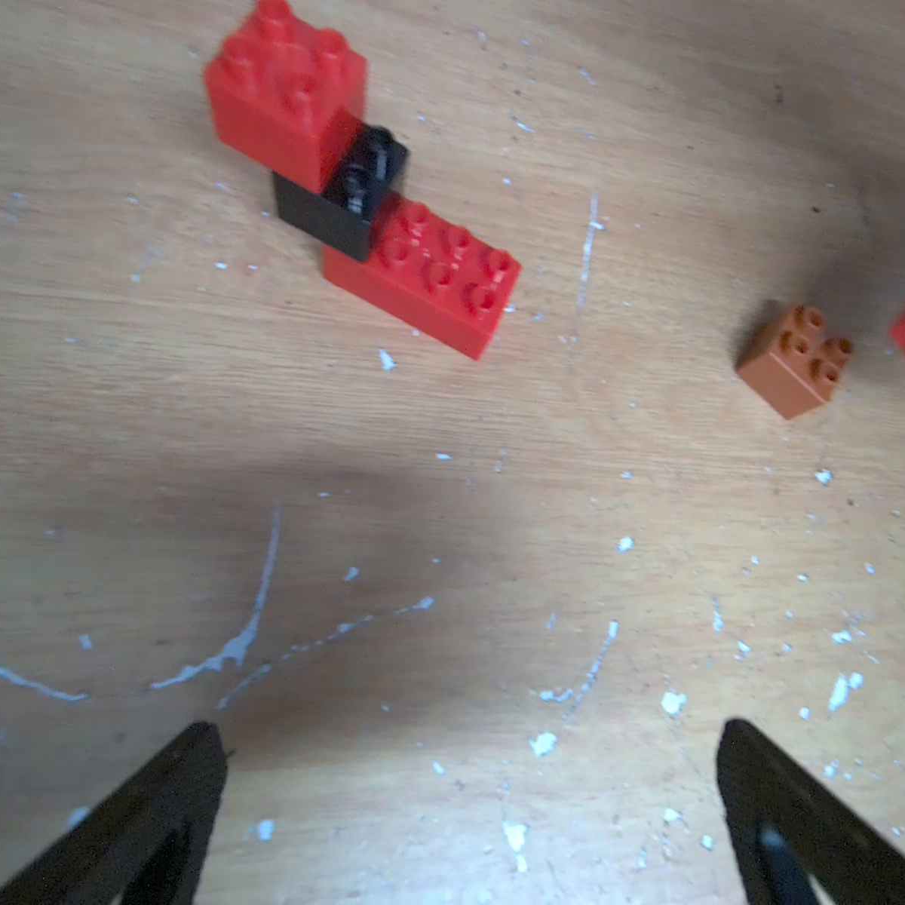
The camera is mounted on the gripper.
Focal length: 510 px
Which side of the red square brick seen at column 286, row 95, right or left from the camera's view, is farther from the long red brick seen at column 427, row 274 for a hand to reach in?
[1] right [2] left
[2] left
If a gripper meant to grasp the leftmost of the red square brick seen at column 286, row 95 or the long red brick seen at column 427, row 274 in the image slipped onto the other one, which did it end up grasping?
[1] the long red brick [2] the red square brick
[1] the long red brick
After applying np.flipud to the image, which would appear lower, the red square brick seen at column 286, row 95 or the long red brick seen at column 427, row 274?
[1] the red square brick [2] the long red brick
[1] the red square brick
